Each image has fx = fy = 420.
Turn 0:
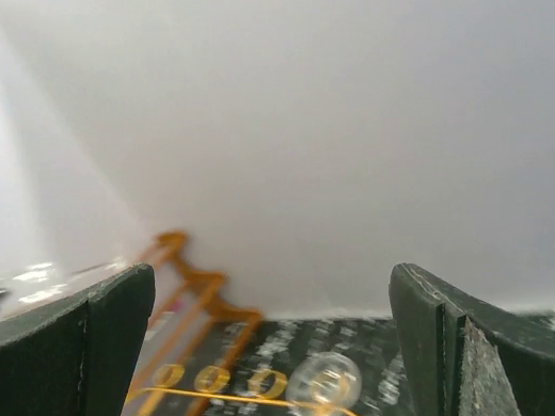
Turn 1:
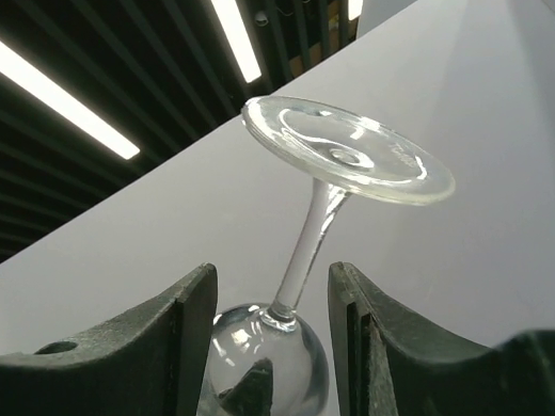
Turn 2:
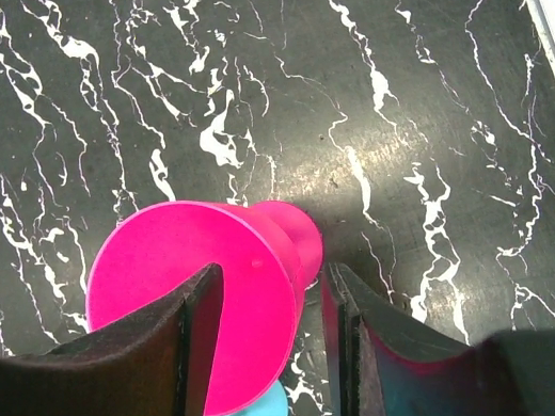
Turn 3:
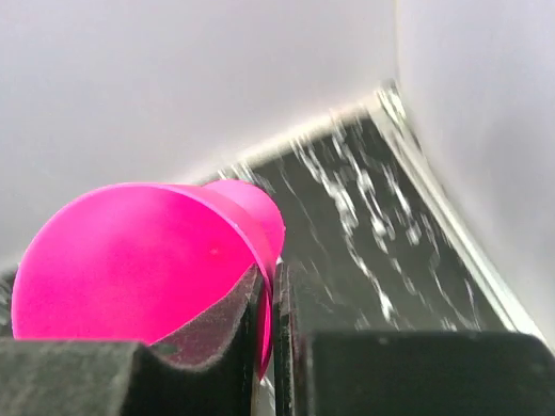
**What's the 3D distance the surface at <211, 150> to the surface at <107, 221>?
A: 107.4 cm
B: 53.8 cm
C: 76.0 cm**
B

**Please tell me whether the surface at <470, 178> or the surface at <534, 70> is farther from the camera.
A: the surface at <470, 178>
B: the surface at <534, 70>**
A

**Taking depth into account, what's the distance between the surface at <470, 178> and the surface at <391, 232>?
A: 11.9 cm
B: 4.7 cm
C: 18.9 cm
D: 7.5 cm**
A

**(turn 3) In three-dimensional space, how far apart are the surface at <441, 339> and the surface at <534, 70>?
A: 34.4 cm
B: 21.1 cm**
A

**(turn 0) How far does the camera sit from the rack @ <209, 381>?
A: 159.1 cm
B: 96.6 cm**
B

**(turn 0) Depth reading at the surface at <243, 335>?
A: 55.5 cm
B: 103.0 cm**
B

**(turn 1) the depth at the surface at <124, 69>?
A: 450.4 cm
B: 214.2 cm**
B

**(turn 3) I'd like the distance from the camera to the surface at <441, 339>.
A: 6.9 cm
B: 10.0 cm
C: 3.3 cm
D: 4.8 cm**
C

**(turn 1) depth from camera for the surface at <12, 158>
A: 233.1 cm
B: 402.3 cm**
A

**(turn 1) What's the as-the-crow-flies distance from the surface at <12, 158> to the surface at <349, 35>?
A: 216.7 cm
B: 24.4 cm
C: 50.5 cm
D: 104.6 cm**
A

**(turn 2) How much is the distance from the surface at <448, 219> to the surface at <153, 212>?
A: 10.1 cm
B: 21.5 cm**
B

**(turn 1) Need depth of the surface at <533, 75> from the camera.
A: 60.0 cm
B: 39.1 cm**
A

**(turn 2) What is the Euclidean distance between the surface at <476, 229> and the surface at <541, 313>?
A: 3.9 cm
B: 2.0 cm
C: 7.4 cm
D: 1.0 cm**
C

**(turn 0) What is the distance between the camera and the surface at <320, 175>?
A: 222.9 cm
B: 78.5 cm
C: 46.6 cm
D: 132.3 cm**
B

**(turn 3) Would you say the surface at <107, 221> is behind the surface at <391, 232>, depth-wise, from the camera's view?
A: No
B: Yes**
A

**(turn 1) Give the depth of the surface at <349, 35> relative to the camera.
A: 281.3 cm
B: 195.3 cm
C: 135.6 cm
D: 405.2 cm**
A

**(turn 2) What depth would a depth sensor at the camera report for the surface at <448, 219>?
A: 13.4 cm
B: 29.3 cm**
B

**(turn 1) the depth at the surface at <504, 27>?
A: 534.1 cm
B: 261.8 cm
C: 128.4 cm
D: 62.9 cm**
D

